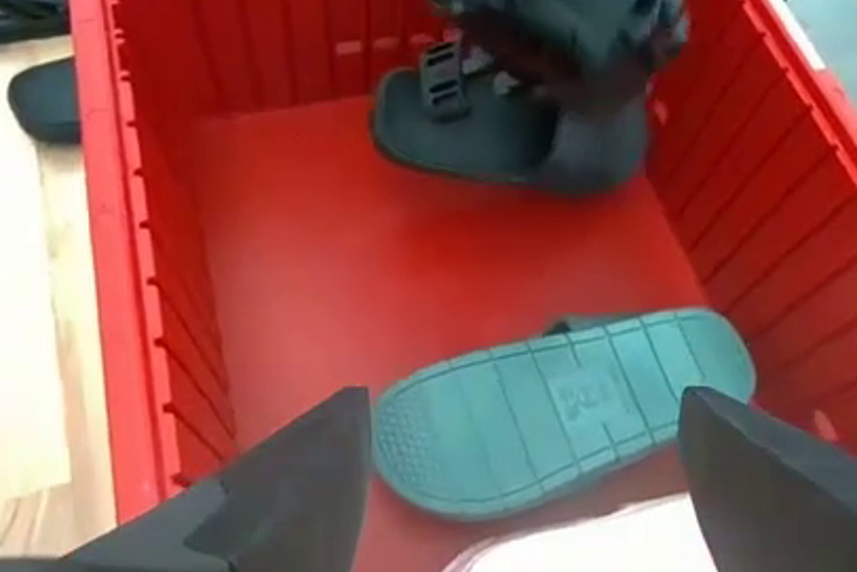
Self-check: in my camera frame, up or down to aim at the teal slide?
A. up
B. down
B
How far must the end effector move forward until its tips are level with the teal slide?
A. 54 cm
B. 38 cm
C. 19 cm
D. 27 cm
D
